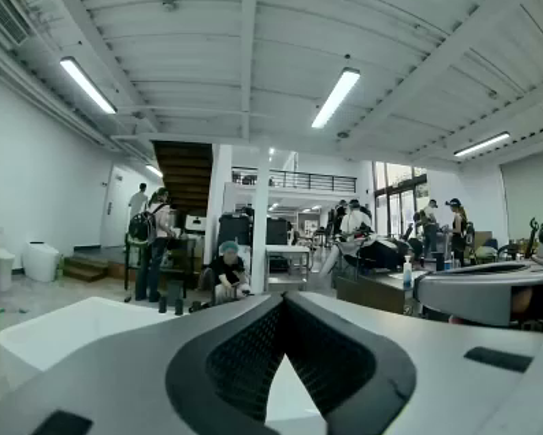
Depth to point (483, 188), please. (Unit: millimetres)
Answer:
roughly 3628 mm
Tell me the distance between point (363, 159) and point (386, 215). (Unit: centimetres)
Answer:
roughly 209.9 cm
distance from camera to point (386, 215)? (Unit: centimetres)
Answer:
roughly 530.2 cm
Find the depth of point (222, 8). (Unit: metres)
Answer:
roughly 1.278 m
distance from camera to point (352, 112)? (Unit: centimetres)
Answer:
roughly 285.6 cm
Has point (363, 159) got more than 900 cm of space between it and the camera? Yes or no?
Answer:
no
